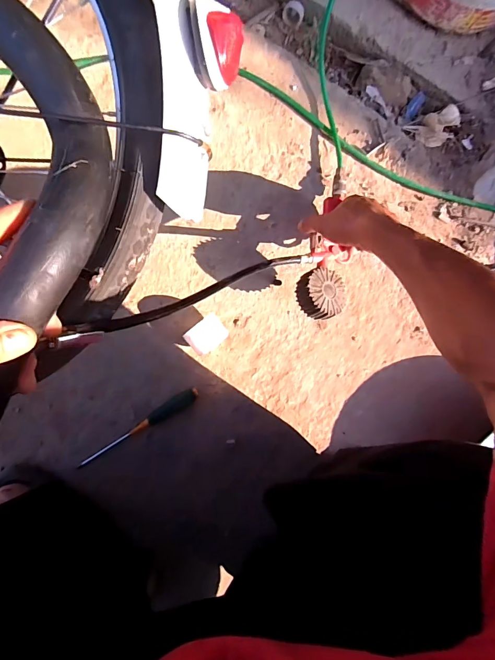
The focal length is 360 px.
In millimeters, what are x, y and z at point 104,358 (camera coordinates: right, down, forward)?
(-223, 45, 567)

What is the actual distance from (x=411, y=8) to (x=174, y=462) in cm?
81.7

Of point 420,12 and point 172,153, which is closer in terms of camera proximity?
point 172,153

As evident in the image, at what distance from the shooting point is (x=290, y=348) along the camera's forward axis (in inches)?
23.70

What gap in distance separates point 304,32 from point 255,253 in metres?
0.401

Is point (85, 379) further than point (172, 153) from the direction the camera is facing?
Yes

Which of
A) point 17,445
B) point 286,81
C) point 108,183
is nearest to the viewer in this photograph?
point 108,183

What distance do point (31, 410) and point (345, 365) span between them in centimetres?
49.9

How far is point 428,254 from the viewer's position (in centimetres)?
35.6

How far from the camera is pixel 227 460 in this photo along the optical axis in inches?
23.59

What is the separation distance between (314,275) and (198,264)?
19.1 cm

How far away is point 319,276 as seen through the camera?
0.507 m

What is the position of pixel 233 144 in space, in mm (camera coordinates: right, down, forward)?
(-22, -297, 582)

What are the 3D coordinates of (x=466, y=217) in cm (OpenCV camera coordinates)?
(37.7, -19.3, 62.7)

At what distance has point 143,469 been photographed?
56.9 cm

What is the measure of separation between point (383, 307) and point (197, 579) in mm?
528

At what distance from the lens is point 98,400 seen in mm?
568

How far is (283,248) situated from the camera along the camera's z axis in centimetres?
59.4

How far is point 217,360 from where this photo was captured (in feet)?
1.934

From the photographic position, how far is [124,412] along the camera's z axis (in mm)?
573

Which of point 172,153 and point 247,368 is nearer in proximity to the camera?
point 172,153

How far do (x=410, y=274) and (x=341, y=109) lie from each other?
15.66 inches

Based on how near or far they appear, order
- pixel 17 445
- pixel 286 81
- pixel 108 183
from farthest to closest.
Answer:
pixel 286 81 > pixel 17 445 > pixel 108 183
